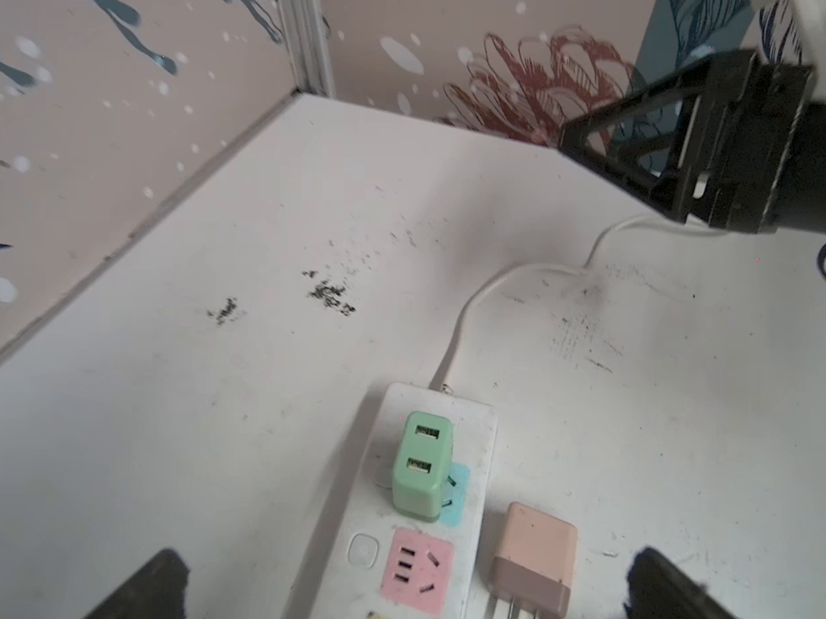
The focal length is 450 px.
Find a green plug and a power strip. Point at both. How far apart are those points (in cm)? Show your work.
Green plug: at (422, 469), depth ≈ 23.0 cm
Power strip: at (479, 420), depth ≈ 29.3 cm
Offset in the image plane ≈ 4.1 cm
Depth offset = 29.3 − 23.0 = 6.3 cm
Straight-line distance = √(offset in the image plane² + depth offset²) = √(4.1² + 6.3²) = 7.5 cm
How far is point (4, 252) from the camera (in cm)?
39.5
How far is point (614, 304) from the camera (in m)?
0.38
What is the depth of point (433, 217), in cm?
45.6
